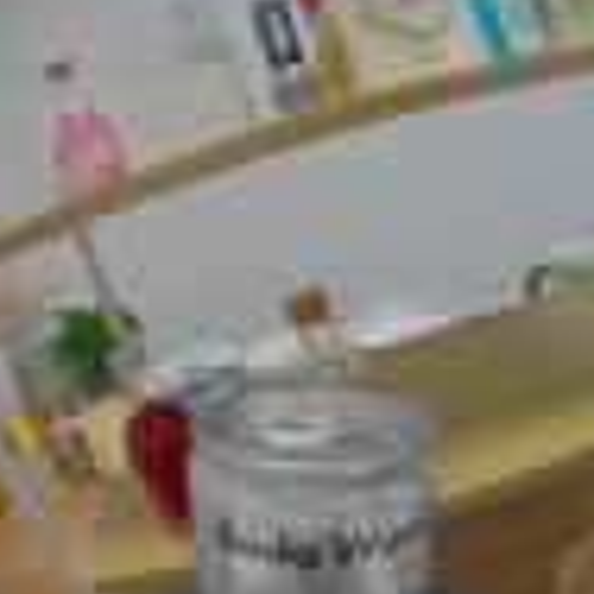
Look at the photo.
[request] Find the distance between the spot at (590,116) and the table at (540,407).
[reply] 2.129 metres
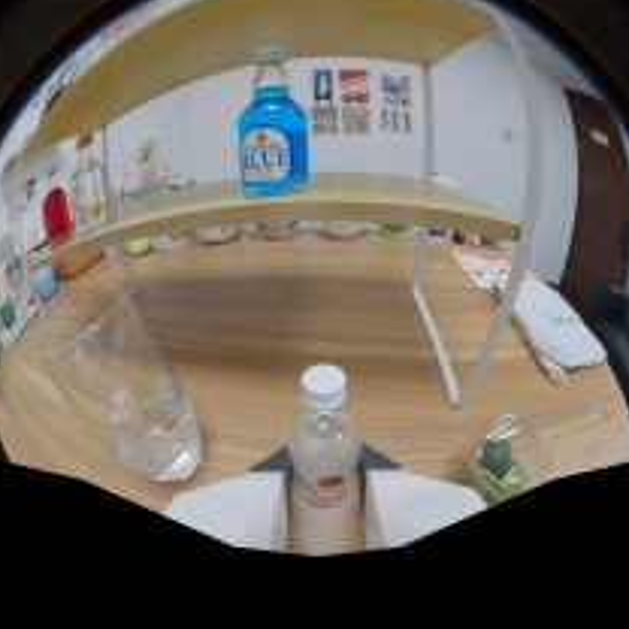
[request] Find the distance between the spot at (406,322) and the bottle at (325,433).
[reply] 0.231 metres
